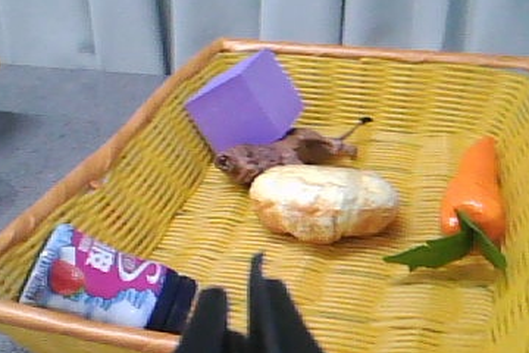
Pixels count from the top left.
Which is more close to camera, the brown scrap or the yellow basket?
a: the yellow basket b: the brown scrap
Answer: a
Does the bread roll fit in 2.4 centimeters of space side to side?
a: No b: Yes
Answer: a
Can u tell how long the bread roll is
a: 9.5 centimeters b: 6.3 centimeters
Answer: a
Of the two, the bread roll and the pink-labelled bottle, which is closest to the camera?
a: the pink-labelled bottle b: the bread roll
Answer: a
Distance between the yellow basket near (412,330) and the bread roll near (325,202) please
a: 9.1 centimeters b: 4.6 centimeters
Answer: a
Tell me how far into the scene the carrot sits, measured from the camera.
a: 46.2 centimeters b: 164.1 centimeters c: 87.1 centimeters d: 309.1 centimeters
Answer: a
